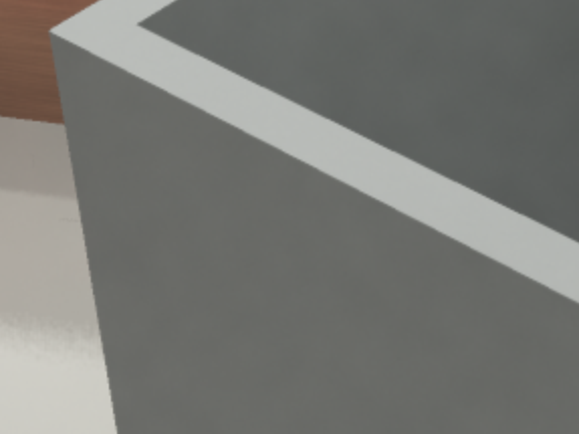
Measure how far the point at (317,186) and the point at (507,432) are from each other.
a. 0.180 m b. 0.090 m c. 0.023 m d. 0.045 m
d
Measure how far the point at (210,75) and the point at (113,255) are from each other.
a. 0.130 m b. 0.050 m c. 0.209 m d. 0.080 m
b
What's farther from the viewpoint: the point at (317,186) or the point at (113,255)?
a. the point at (113,255) b. the point at (317,186)
a
Give me the depth of the point at (471,350).
a. 0.234 m b. 0.449 m
a
Estimate the camera's range to the point at (507,432).
a. 0.238 m b. 0.498 m c. 0.344 m
a
How far does the point at (210,75) lie from the point of view of this shot?
a. 0.254 m b. 0.386 m
a
